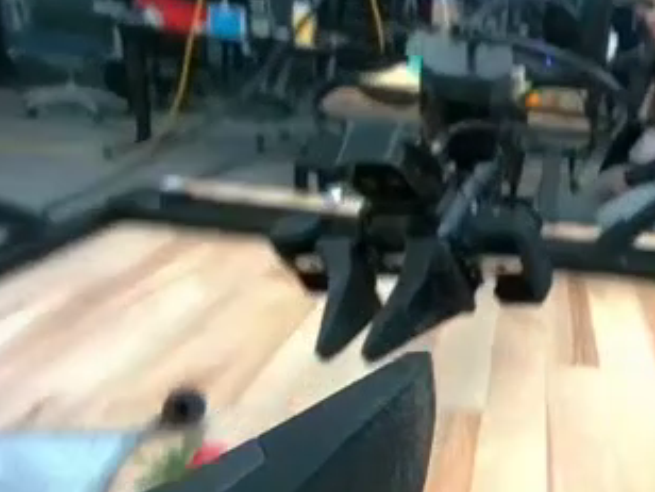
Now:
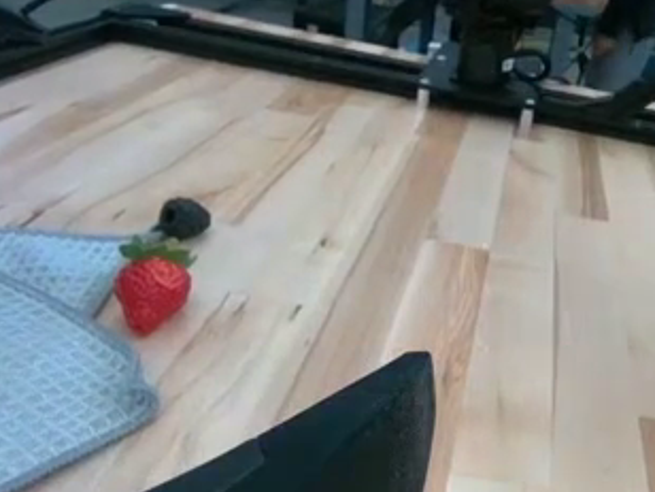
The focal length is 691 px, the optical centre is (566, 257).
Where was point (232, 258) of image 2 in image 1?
[226, 444]
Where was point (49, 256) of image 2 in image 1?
[45, 457]
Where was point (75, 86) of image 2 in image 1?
[80, 273]
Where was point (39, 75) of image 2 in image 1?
[46, 265]
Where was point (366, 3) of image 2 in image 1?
hidden
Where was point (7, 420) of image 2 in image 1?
out of view
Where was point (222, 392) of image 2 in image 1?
out of view
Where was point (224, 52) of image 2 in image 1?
[223, 225]
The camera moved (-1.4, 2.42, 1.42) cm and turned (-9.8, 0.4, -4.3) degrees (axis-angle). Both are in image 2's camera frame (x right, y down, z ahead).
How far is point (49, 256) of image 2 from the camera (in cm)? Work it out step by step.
Same point in image 1: (45, 457)
Lens distortion: too large to triangulate
Estimated depth: about 35.9 cm
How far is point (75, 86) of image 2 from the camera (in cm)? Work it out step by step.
Same point in image 1: (80, 273)
Lens distortion: too large to triangulate
Estimated depth: about 57.4 cm
